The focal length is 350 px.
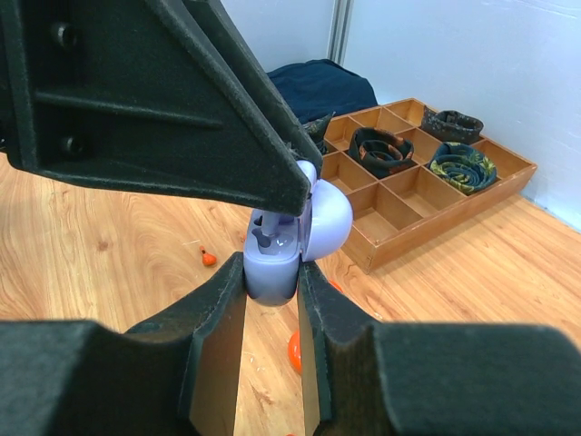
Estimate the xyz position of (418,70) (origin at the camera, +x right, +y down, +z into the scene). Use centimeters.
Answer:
(25.8, -28.7, 69.4)

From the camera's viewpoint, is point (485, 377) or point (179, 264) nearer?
point (485, 377)

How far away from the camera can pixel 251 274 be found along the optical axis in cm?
12.2

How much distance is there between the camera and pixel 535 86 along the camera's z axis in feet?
1.721

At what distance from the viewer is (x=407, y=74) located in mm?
720

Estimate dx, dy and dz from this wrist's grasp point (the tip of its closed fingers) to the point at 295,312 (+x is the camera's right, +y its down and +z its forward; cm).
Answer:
(1.4, 8.4, 22.6)

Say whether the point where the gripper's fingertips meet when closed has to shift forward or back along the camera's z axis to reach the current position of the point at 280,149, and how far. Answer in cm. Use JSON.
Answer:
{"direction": "back", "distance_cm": 4.5}

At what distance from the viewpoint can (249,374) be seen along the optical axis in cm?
32.3

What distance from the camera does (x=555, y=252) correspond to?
46.9cm

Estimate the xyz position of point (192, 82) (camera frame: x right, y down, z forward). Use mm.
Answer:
(-26, -37, 98)

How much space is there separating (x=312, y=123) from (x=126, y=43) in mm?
438

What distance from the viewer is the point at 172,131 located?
104 millimetres

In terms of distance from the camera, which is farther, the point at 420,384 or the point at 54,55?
the point at 54,55

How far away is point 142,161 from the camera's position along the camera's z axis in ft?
0.360

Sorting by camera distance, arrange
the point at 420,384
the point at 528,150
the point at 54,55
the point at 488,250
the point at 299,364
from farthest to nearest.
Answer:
the point at 528,150 > the point at 488,250 > the point at 299,364 > the point at 54,55 > the point at 420,384

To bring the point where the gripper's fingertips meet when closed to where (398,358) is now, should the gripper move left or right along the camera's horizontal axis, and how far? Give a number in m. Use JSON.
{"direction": "right", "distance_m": 0.017}

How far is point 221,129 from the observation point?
103mm

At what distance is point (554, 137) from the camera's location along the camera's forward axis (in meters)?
0.524

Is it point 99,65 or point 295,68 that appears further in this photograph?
point 295,68

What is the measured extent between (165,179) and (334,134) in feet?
1.768

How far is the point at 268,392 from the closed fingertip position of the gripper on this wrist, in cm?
21.4

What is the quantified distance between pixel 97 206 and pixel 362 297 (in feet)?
1.198

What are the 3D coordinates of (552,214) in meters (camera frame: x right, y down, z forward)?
(0.421, -0.001, 0.556)

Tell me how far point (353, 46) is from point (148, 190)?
2.763 ft

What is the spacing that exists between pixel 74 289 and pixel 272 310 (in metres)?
0.214

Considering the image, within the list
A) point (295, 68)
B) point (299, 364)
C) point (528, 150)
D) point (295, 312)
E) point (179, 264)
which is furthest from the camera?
point (295, 68)

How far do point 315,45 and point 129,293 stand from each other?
2.368 ft
